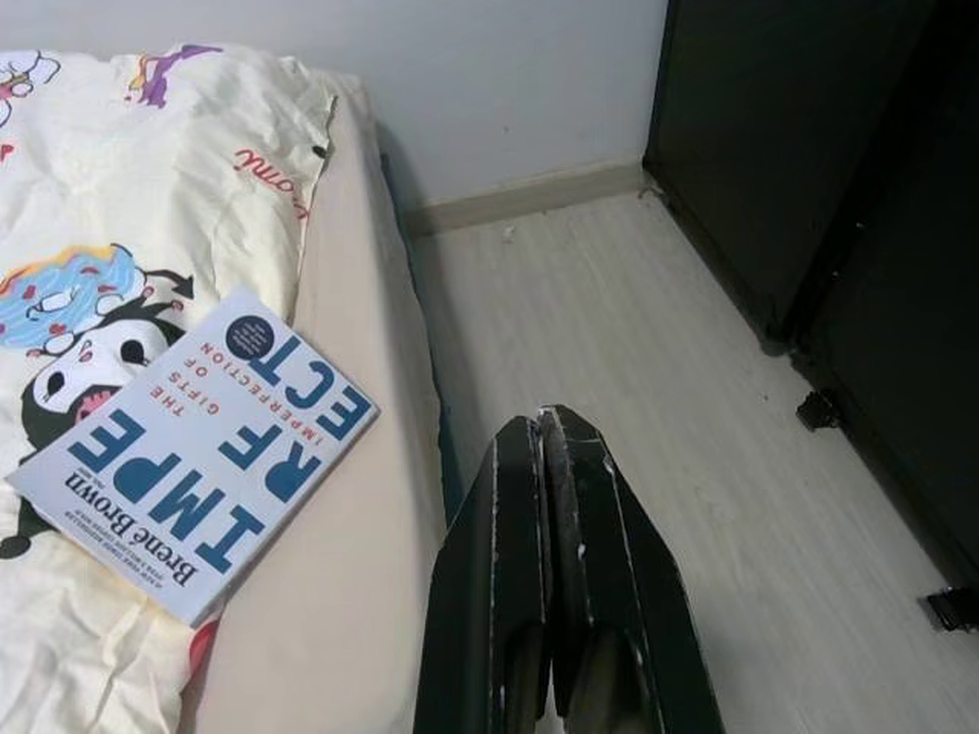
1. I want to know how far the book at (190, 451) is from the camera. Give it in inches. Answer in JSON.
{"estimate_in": 17.6}
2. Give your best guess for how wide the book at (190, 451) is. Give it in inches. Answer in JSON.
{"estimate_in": 7.9}
